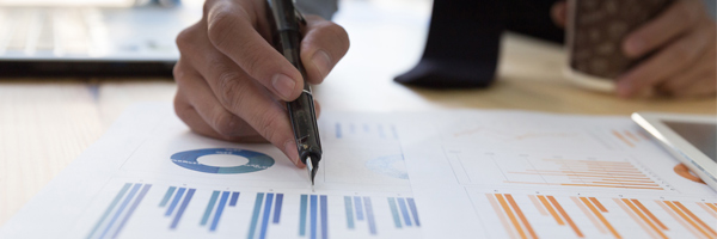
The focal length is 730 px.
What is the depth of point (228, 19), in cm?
42.8
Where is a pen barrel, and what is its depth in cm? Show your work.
Pixel: (301, 103)
Edge pixels: (288, 30), (314, 161)
Size in the image = √((314 − 288)² + (161 − 30)²) = 134 px
Real size ≈ 7.5 cm
Depth = focal length × real size / size in the image = 730 × 7.5 / 134 = 40.9 cm
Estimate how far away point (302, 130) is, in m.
0.399
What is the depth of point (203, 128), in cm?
46.8
